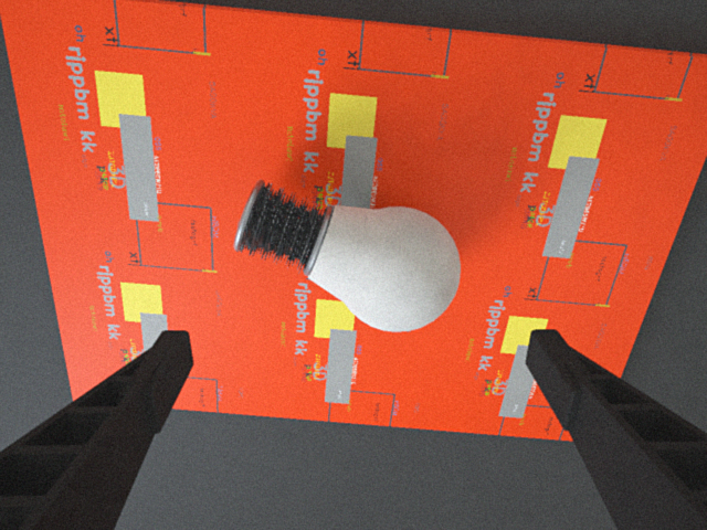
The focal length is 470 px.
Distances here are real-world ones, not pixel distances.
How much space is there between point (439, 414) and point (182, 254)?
0.430 ft

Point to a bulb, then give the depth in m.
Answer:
(359, 255), 0.144 m

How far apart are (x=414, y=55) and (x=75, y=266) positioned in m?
0.15

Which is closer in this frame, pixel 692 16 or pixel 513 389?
pixel 692 16

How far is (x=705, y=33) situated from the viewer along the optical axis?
0.16 metres

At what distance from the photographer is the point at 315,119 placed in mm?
163

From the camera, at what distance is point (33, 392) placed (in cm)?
22.5

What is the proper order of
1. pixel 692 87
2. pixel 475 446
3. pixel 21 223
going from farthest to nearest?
pixel 475 446 > pixel 21 223 > pixel 692 87

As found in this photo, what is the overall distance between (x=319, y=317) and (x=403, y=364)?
42 millimetres

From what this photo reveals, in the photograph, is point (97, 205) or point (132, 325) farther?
point (132, 325)

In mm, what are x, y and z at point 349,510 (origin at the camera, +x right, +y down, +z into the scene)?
(-2, 132, 254)

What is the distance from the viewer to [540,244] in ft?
0.59

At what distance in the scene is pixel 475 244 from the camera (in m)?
0.18

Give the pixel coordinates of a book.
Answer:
(355, 125)

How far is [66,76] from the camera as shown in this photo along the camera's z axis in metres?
0.16

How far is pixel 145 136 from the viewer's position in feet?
0.55

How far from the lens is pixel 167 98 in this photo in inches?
6.35

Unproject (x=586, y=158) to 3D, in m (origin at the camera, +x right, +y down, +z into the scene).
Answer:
(0.082, -0.038, 0.167)

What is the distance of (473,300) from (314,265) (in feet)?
0.24
